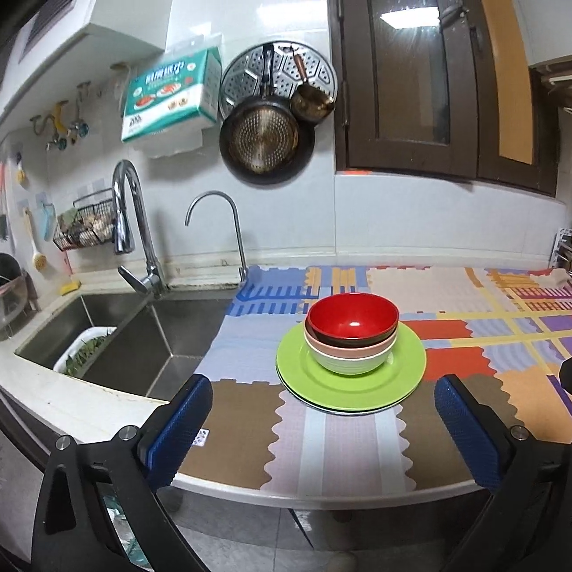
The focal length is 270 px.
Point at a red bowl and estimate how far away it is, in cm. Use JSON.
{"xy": [352, 318], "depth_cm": 39.4}
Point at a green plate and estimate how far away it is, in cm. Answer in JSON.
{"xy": [388, 384], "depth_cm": 33.5}
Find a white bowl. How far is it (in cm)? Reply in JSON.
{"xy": [344, 366], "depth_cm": 32.2}
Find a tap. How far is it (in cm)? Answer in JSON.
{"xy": [154, 283], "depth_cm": 60.6}
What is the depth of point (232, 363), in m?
0.401
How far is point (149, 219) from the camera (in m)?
0.636
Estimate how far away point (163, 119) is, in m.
0.398
